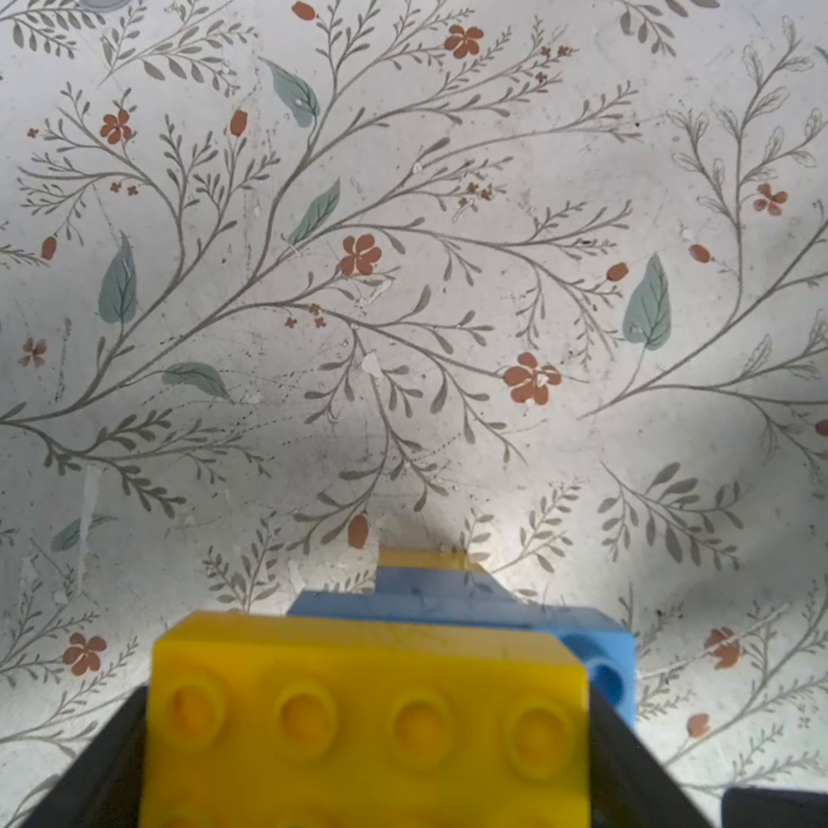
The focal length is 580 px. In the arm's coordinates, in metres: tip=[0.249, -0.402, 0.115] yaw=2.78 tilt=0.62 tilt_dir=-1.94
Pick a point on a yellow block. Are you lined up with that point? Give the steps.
Yellow block: pixel (365, 745)
Spot straight below the gripper: (355, 711)
Error right in the picture ≈ 0.002 m
Error up in the picture ≈ 0.002 m
Picture right, in the arm's axes = (cos(yaw), sin(yaw)) = (cos(2.78), sin(2.78)) = (-0.935, 0.354)
Picture up, in the arm's axes = (-sin(yaw), cos(yaw)) = (-0.354, -0.935)
Move = error right * picture right + error up * picture up = 0.002 * (-0.935, 0.354) + 0.002 * (-0.354, -0.935) = (-0.003, -0.001) m
Goal = tip + move = (0.249, -0.402) + (-0.003, -0.001) = (0.246, -0.403) m
Length of the move = sqrt((-0.003)^2 + (-0.001)^2) = 0.003 m
Lined up (within 0.02 m)? 0.003 < 0.02, so yes
